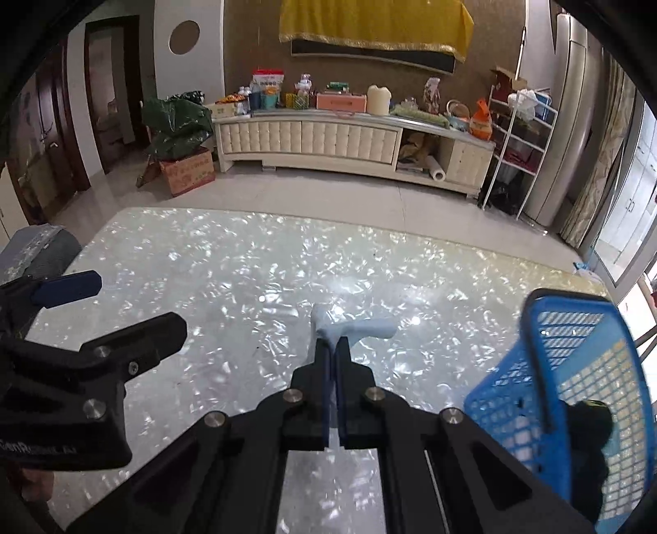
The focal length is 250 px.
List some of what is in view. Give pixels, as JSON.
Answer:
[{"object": "pale blue soft cloth", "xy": [357, 328]}]

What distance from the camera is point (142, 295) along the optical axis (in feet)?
0.88

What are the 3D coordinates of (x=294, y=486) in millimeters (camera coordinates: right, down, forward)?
(-28, 164, 149)

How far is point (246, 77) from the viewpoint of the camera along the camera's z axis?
1.25 meters

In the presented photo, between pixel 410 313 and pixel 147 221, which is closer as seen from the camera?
pixel 410 313

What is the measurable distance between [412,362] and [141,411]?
0.28 meters

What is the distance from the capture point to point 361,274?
1.014 feet

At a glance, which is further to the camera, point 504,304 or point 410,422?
point 504,304

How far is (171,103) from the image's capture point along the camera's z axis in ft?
3.34

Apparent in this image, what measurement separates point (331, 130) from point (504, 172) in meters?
1.20

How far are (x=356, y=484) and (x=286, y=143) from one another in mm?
1519

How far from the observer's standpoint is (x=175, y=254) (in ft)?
1.05

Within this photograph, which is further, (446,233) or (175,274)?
(446,233)

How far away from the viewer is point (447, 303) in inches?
11.17

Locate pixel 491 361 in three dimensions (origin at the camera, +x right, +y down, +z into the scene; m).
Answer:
(0.182, 0.091, 0.228)

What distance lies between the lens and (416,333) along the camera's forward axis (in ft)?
0.83

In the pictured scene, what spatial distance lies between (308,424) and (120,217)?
1.902 ft

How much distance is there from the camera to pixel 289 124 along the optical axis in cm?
120.3
